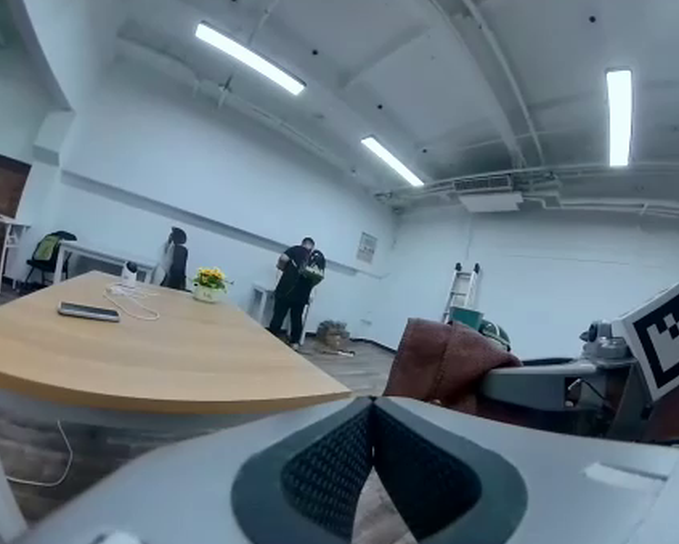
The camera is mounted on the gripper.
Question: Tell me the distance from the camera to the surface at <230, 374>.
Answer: Around 1.5 feet.

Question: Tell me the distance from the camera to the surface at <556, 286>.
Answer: Around 8.5 feet.

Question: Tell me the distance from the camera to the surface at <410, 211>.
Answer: Around 16.5 feet.

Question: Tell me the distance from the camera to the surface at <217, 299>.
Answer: Around 4.1 feet.

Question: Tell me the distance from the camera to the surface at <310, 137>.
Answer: Around 11.1 feet.

